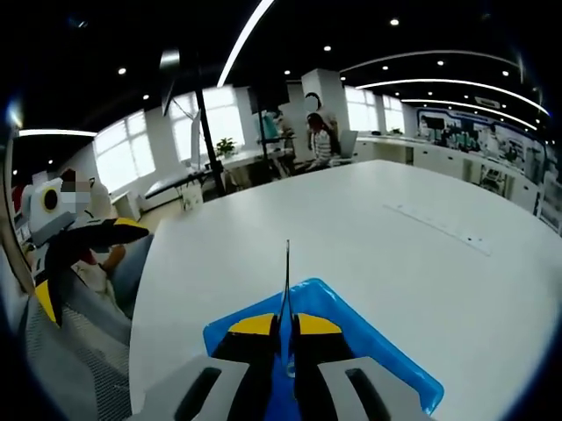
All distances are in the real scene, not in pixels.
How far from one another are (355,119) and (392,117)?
5.853ft

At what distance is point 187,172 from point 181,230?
38.0cm

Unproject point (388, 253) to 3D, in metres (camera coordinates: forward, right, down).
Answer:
(0.260, 0.168, 0.047)

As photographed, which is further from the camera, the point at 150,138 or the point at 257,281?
the point at 150,138

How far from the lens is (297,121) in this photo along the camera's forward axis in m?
4.138

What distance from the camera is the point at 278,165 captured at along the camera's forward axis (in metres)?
2.252

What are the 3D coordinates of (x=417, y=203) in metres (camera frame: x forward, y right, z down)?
(0.401, 0.360, -0.058)

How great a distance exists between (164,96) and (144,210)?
12.711 feet

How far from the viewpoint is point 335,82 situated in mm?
3073

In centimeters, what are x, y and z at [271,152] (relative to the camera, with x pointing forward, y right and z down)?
(201.5, -13.5, -83.7)

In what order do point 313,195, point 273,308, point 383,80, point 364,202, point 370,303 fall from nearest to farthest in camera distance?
1. point 273,308
2. point 370,303
3. point 364,202
4. point 313,195
5. point 383,80

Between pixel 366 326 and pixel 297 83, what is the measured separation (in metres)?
5.255

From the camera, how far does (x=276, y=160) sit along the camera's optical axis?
7.106ft

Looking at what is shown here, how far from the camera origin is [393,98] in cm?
452.1

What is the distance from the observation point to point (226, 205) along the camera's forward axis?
571 mm

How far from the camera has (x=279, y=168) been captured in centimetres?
229.6

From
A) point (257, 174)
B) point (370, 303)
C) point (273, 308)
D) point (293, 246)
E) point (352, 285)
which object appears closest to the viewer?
point (273, 308)

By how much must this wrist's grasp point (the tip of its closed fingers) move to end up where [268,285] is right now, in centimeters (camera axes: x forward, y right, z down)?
(12.2, -2.5, 2.3)

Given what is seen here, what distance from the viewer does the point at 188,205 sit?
1.783ft

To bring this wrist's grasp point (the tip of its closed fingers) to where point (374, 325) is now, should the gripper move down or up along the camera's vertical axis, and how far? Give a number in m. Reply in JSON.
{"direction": "down", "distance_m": 0.049}

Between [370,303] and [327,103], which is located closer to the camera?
[370,303]

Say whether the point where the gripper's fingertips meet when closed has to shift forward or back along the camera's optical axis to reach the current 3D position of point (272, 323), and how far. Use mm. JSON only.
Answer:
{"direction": "back", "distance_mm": 37}

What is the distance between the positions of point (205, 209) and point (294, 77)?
4743mm

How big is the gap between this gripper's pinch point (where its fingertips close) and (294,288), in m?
0.044

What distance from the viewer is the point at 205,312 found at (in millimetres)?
211

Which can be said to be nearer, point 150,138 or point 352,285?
point 352,285

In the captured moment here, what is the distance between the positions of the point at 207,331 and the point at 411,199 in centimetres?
53.7
